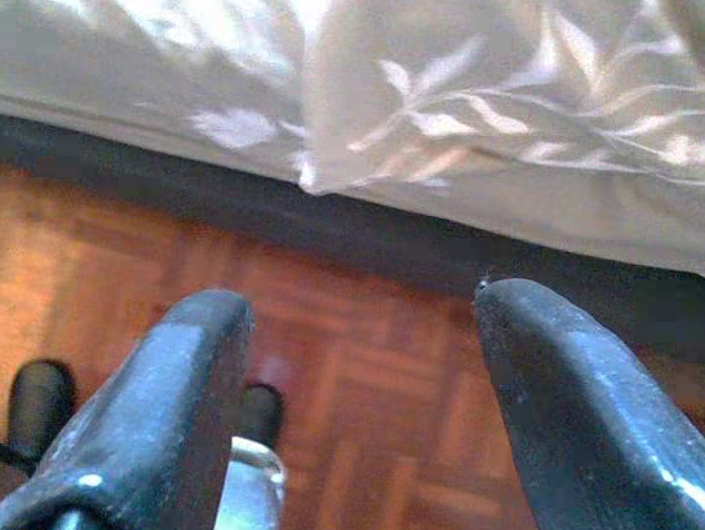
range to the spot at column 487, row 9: 21 cm.
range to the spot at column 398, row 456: 70 cm.
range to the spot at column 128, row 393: 6 cm.
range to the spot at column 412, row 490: 70 cm.
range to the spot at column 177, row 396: 6 cm.
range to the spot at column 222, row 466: 8 cm.
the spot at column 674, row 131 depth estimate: 24 cm.
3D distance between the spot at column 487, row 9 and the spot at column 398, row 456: 61 cm.
